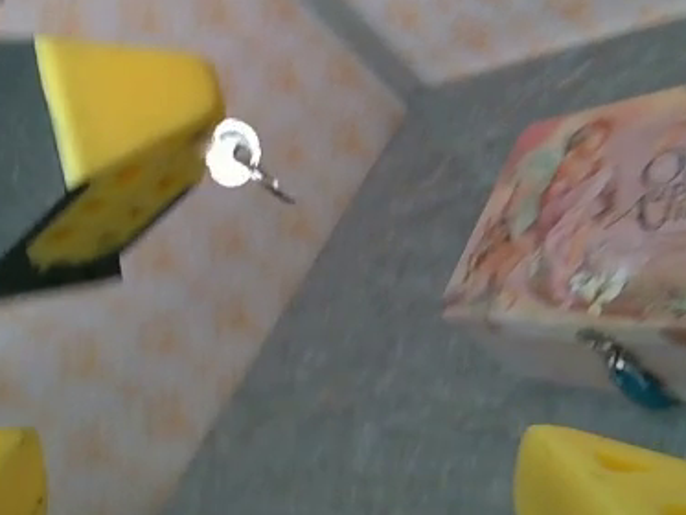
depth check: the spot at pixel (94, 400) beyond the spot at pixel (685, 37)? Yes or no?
Yes

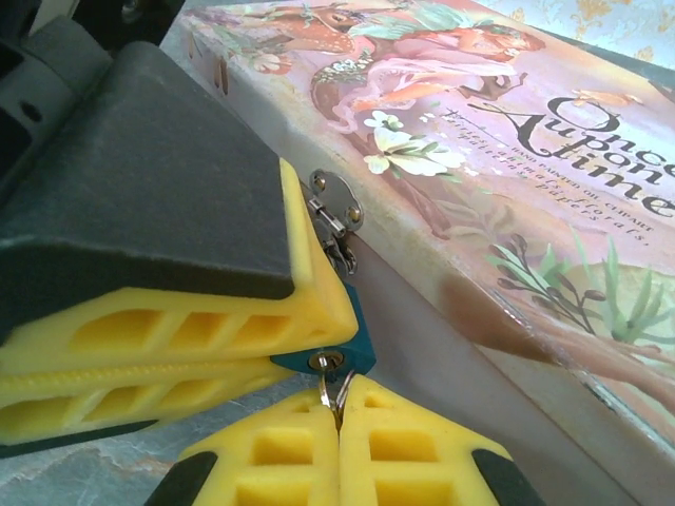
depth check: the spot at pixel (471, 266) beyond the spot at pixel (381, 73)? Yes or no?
No

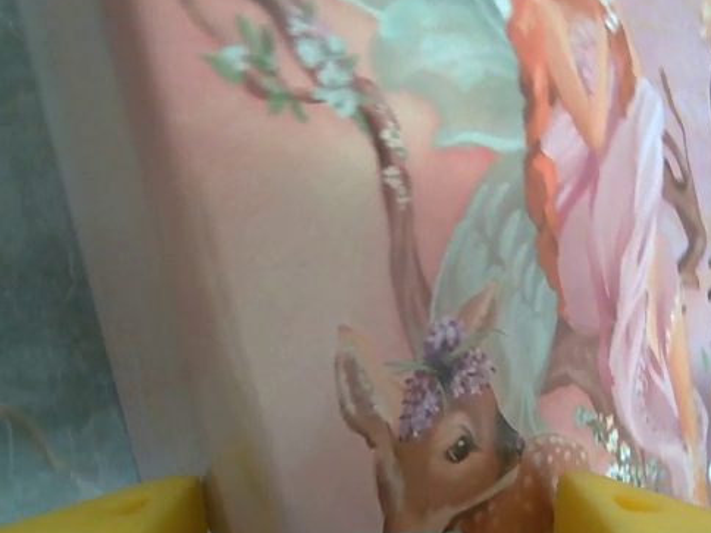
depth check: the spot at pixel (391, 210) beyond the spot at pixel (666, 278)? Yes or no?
No

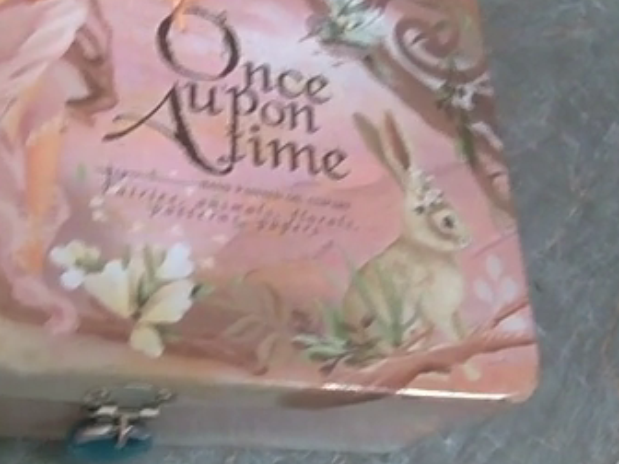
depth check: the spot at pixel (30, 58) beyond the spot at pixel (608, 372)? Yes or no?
No

